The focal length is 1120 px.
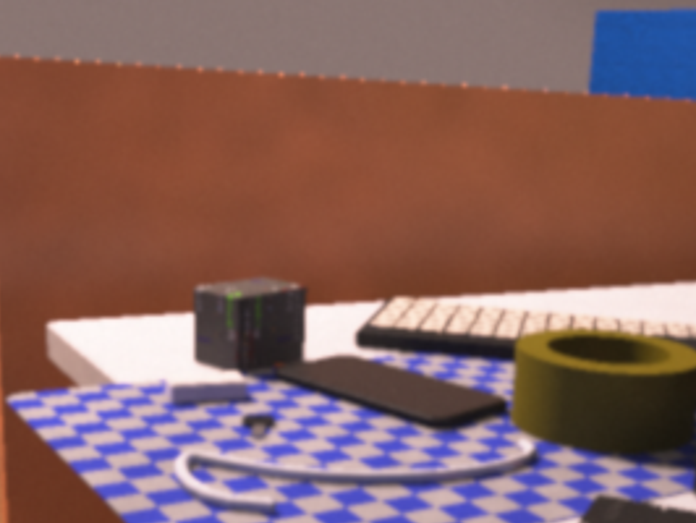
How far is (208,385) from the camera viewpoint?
690mm

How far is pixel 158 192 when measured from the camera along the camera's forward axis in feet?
3.453

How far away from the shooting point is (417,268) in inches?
47.00

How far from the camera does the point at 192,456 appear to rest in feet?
1.903

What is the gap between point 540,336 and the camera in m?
0.694

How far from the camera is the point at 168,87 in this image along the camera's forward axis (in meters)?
1.042

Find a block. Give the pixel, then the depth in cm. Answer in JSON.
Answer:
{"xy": [205, 388], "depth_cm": 69.0}

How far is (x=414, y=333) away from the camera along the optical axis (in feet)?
2.753

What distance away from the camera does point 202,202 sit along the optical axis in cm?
107.3
